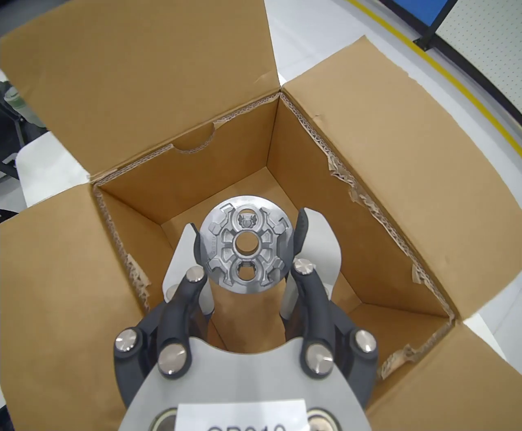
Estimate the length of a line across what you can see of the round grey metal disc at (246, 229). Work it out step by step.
Actual size ~ 5.8 cm
Edge pixels: (245, 195), (249, 293)
Size in the image = sqrt((249 - 245)**2 + (293 - 195)**2) = 98 px
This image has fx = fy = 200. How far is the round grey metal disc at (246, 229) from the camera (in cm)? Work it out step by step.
Distance = focal length * actual size / size in the image = 200 * 5.8 / 98 = 11.8 cm
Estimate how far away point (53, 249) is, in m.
0.16
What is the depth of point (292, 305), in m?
0.09
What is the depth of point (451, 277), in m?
0.17
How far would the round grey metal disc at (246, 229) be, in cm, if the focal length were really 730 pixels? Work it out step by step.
Distance = focal length * actual size / size in the image = 730 * 5.8 / 98 = 43.2 cm
